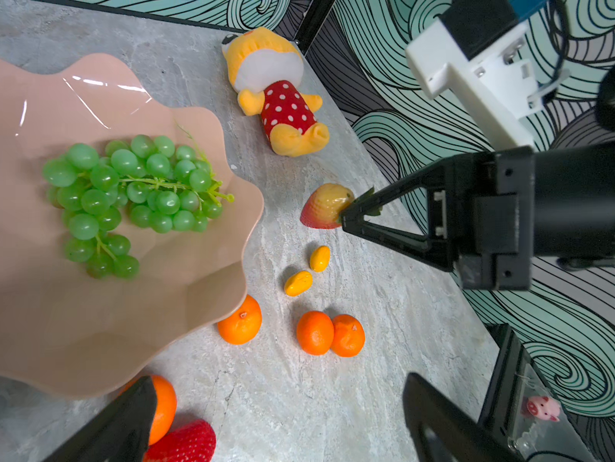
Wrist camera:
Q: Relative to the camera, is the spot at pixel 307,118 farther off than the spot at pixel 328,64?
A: nope
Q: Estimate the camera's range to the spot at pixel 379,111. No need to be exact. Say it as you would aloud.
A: fifty-nine centimetres
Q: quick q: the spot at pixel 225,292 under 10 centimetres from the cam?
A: nope
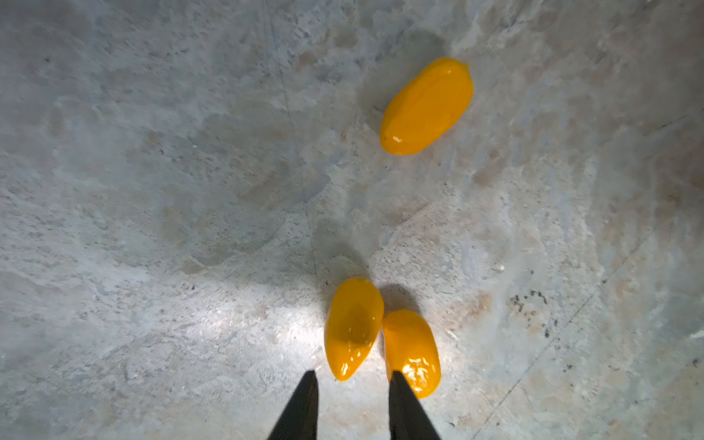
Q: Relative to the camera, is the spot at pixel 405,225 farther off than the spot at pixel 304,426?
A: yep
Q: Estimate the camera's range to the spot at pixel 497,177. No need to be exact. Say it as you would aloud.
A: thirteen centimetres
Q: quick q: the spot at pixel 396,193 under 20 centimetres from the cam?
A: yep
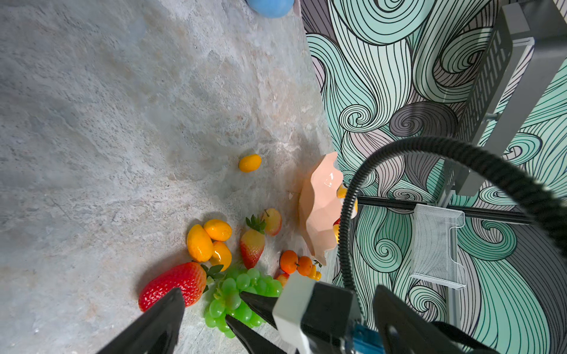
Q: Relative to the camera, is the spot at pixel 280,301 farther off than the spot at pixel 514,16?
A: nope
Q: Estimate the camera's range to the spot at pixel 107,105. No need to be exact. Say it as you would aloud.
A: fifteen centimetres
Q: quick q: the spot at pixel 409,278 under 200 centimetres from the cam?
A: yep
